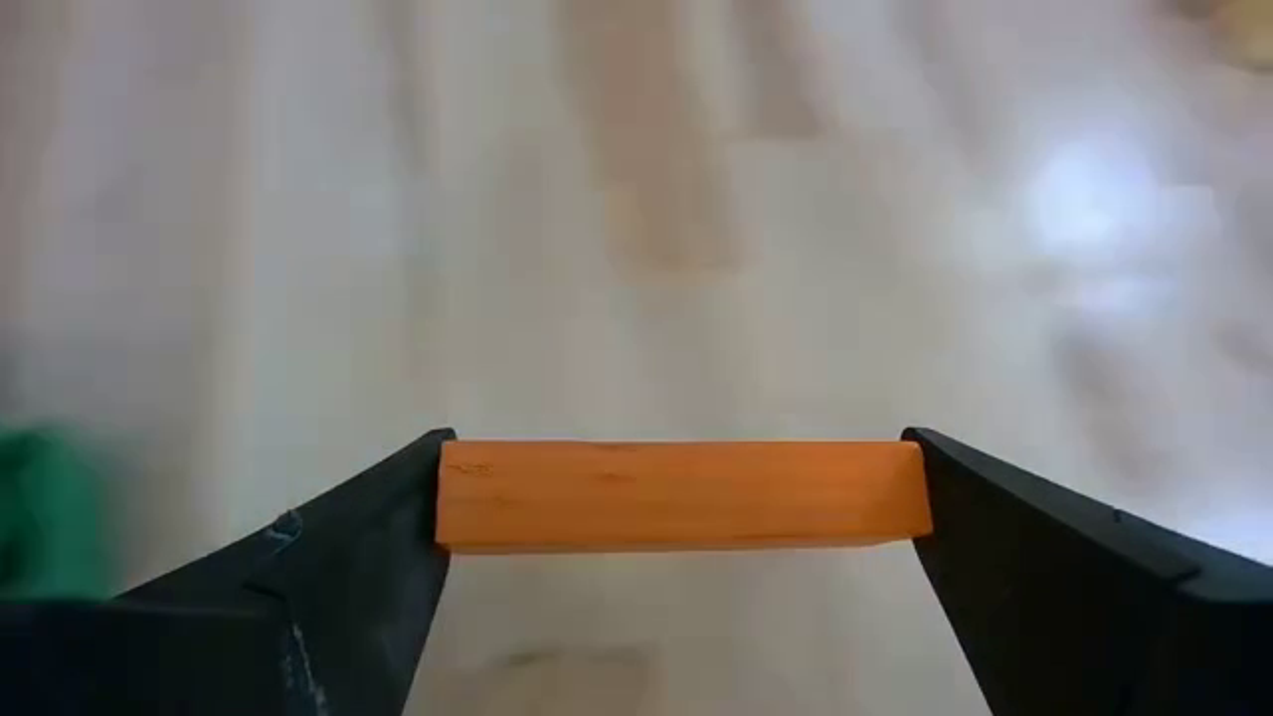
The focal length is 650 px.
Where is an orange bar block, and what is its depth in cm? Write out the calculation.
Location: (681, 494)
Edges: (438, 497), (927, 497)
Span in the image = 927 - 438 = 489 px
Real span: about 7.1 cm
Depth = focal length * real span / span in the image = 650 * 7.1 / 489 = 9.4 cm
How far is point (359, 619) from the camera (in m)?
0.07
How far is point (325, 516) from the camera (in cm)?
7.3
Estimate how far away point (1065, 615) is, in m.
0.07
